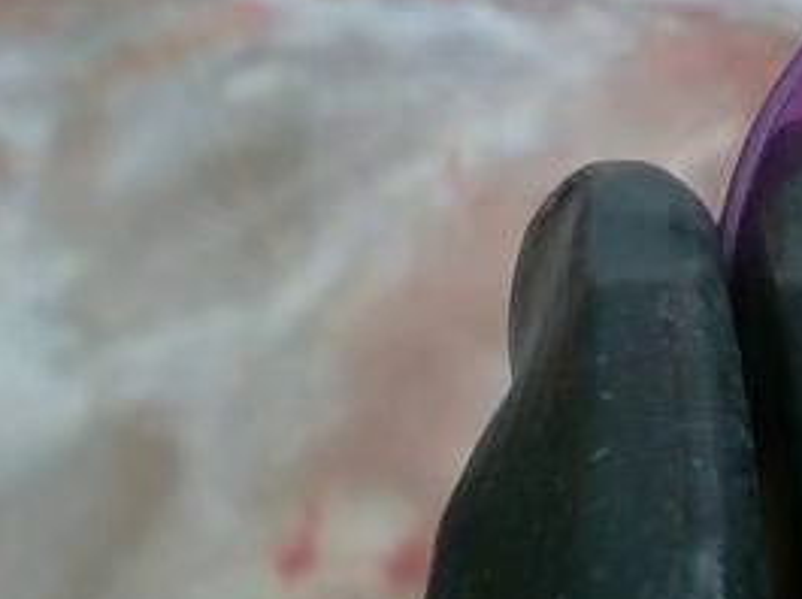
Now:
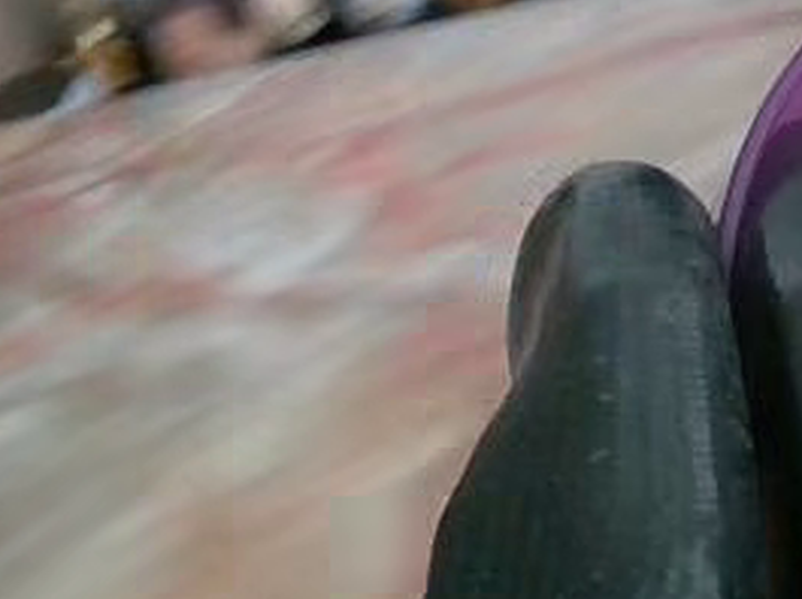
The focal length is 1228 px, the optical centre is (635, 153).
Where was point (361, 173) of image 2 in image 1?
out of view
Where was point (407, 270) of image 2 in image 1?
out of view
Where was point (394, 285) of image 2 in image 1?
out of view
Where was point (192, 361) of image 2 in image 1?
[441, 38]
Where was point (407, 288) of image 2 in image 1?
out of view
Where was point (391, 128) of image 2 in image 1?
out of view
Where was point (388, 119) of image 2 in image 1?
out of view
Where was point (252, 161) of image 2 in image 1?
out of view
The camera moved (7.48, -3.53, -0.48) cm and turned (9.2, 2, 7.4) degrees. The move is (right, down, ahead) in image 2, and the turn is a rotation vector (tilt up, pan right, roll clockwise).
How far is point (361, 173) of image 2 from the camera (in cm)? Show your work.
Same point in image 1: out of view, so can't triangulate
Depth by eye ≈ 57.3 cm
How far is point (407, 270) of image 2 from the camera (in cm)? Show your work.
Same point in image 1: out of view, so can't triangulate
Depth by eye ≈ 47.1 cm
